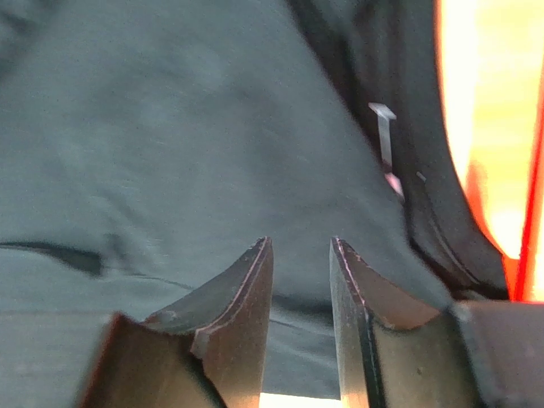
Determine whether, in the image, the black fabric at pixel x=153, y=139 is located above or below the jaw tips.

Above.

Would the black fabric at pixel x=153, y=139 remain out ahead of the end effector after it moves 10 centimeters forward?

No.

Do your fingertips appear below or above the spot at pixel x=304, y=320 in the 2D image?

Above.

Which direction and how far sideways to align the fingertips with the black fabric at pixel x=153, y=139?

Left: 8.7 centimeters.

